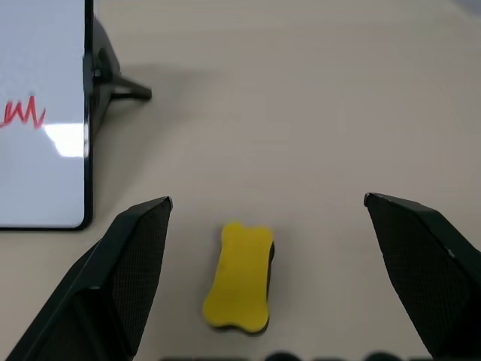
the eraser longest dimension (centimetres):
6.3
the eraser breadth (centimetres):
3.4
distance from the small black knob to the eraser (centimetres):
18.9
